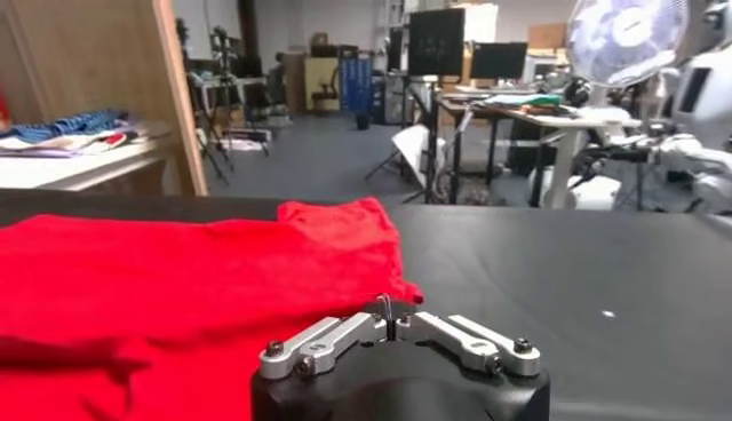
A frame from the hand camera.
1. What's the camera depth reading for the point at (140, 105)? Tell me briefly.
Roughly 4.5ft.
2. How far does the point at (151, 223) lie from the point of view of this shot? Answer in a sentence.
It's roughly 1.5ft from the lens.
3. Work out which of the point at (708, 116) and the point at (244, 392) is closer to the camera. Tell me briefly.
the point at (244, 392)
4. between the point at (415, 138) and the point at (583, 224) which is further from camera
Answer in a sentence.
The more distant is the point at (415, 138).
5. What depth would a depth sensor at the camera report for the point at (172, 174)? Tell me briefly.
4.0ft from the camera.
